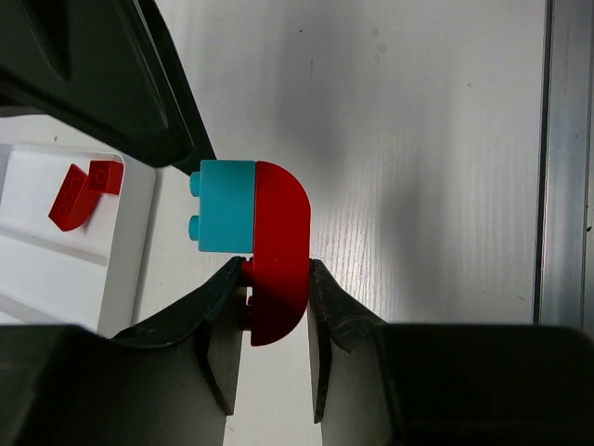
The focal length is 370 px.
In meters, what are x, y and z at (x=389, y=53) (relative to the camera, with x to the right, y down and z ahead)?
(0.072, -0.126, 0.263)

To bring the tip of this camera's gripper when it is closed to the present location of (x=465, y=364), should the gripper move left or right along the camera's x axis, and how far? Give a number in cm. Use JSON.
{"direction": "right", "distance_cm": 2.1}

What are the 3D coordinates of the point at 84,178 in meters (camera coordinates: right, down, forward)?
(-0.205, -0.047, 0.361)

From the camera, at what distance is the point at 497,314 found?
22.1 centimetres

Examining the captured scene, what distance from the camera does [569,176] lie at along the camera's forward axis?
8.34 inches

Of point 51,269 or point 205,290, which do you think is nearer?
point 205,290

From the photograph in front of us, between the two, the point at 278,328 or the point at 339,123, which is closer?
the point at 278,328

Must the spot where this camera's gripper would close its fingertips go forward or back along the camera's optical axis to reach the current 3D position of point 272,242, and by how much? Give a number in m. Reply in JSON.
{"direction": "back", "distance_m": 0.023}

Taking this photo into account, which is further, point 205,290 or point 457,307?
point 457,307

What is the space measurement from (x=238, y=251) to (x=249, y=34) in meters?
0.26

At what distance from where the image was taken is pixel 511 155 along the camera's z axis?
0.23 metres

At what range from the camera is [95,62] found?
0.09 meters

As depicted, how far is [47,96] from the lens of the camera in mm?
90

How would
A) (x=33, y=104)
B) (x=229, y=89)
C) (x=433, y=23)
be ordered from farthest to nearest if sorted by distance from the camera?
(x=229, y=89), (x=433, y=23), (x=33, y=104)

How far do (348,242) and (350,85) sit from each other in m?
0.12

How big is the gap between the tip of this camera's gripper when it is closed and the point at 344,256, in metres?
0.12

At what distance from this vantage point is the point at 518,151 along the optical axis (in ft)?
0.73

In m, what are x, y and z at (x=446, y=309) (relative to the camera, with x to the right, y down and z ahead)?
(0.101, 0.054, 0.234)

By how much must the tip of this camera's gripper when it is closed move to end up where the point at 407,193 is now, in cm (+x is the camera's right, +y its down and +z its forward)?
(8.6, -3.9, 10.1)

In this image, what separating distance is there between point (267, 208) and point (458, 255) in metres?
0.16

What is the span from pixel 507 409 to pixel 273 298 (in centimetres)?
10.3

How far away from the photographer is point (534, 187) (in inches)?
8.62

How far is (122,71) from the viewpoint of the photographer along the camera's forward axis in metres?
0.09

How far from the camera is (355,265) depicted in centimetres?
26.1

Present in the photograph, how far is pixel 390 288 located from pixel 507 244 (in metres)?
0.08

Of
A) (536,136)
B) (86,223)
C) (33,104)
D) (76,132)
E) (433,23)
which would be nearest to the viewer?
(33,104)

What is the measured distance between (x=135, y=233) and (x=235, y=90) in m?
0.16
